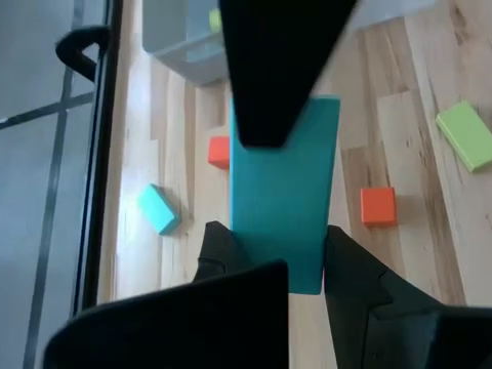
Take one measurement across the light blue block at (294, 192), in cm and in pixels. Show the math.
Actual span ≈ 2.8 cm
Opposite edges: (230, 186), (329, 196)
Apparent span = √((329 − 230)² + (196 − 186)²) = 100 px
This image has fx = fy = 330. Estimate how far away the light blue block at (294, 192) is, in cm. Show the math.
Distance = focal length × actual span ÷ apparent span = 330 × 2.8 ÷ 100 = 9.2 cm
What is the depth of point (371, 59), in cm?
36.4
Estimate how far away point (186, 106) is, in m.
0.438
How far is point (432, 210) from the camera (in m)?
0.303
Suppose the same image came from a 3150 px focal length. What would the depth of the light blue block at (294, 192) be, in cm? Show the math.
Distance = focal length × actual span ÷ apparent span = 3150 × 2.8 ÷ 100 = 88.2 cm
